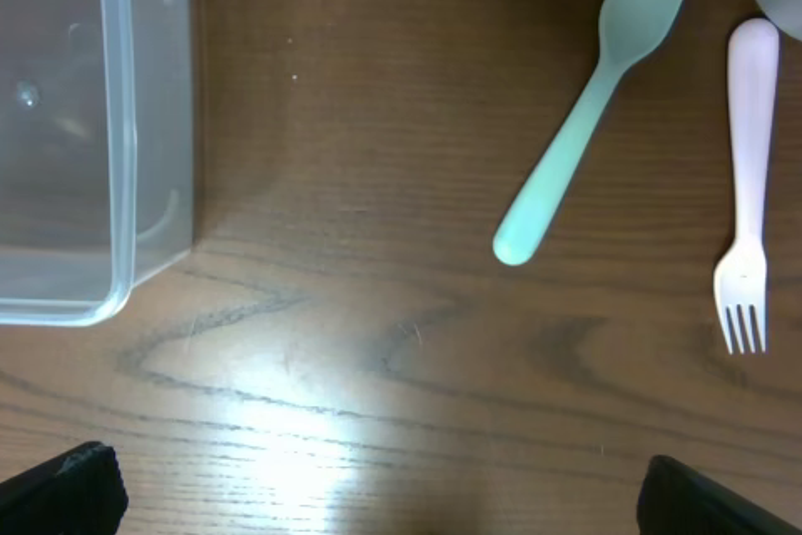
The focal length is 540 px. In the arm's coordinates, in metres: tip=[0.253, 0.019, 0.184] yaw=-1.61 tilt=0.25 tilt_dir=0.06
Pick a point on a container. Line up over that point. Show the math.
Container: at (19, 124)
Going straight down, the gripper lands at: (383, 295)
Gap right in the picture ~ -0.190 m
Gap up in the picture ~ 0.087 m
Picture right, in the arm's axes = (cos(yaw), sin(yaw)) = (cos(-1.61), sin(-1.61)) = (-0.039, -0.999)
Picture up, in the arm's axes = (-sin(yaw), cos(yaw)) = (0.999, -0.039)
Move = gap right * picture right + gap up * picture up = -0.190 * (-0.039, -0.999) + 0.087 * (0.999, -0.039) = (0.094, 0.186) m
Goal = tip + move = (0.253, 0.019) + (0.094, 0.186) = (0.347, 0.205) m
Length of the move = sqrt(0.094**2 + 0.186**2) = 0.208 m
Already lined up (within 0.02 m)? 0.208 >= 0.02, so no
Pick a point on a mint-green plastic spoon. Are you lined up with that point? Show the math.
Mint-green plastic spoon: at (632, 27)
Going straight down, the gripper lands at: (383, 295)
Gap right in the picture ~ 0.114 m
Gap up in the picture ~ 0.130 m
Picture right, in the arm's axes = (cos(yaw), sin(yaw)) = (cos(-1.61), sin(-1.61)) = (-0.039, -0.999)
Picture up, in the arm's axes = (-sin(yaw), cos(yaw)) = (0.999, -0.039)
Move = gap right * picture right + gap up * picture up = 0.114 * (-0.039, -0.999) + 0.130 * (0.999, -0.039) = (0.125, -0.119) m
Goal = tip + move = (0.253, 0.019) + (0.125, -0.119) = (0.378, -0.100) m
Length of the move = sqrt(0.125**2 + (-0.119)**2) = 0.173 m
Lined up (within 0.02 m)? 0.173 >= 0.02, so no
